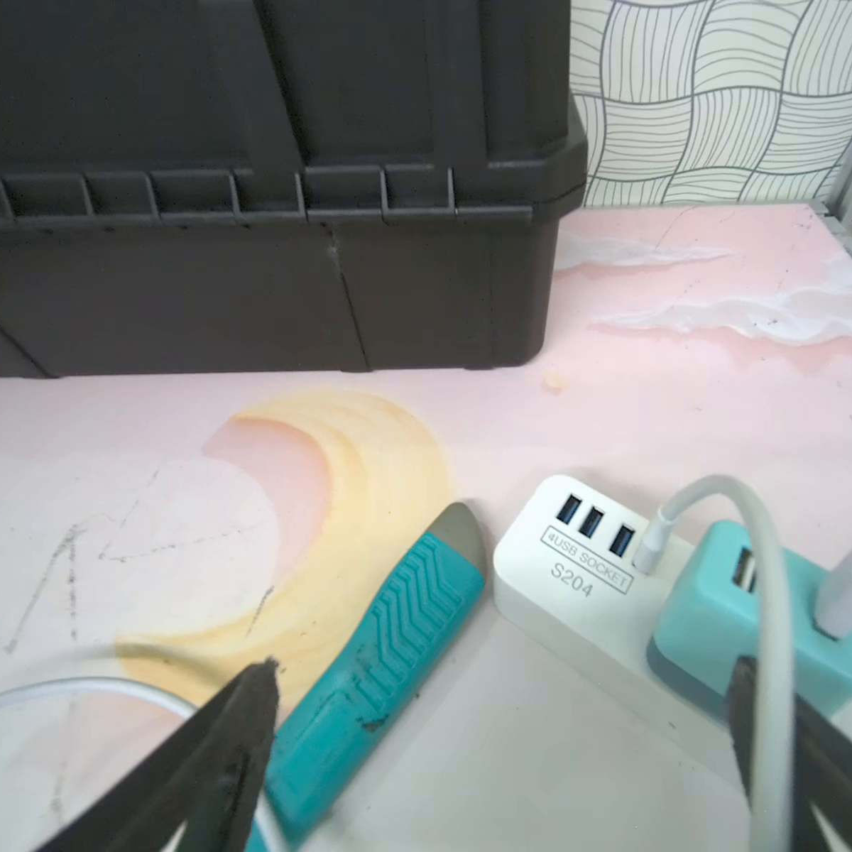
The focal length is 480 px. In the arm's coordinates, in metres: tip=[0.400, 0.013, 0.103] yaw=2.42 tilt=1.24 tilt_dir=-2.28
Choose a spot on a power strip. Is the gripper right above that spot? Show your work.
Power strip: pixel (564, 591)
Spot straight below the gripper: (504, 779)
Gap right in the picture ≈ 0.022 m
Gap up in the picture ≈ 0.047 m
Picture right, in the arm's axes = (cos(yaw), sin(yaw)) = (cos(2.42), sin(2.42)) = (-0.751, 0.661)
Picture up, in the arm's axes = (-sin(yaw), cos(yaw)) = (-0.661, -0.751)
Move = gap right · picture right + gap up · picture up = 0.022 · (-0.751, 0.661) + 0.047 · (-0.661, -0.751) = (-0.048, -0.021) m
Goal = tip + move = (0.400, 0.013) + (-0.048, -0.021) = (0.352, -0.008) m
Distance to move = √((-0.048)² + (-0.021)²) = 0.052 m
Lined up (within 0.02 m)? 0.052 ≥ 0.02, so no
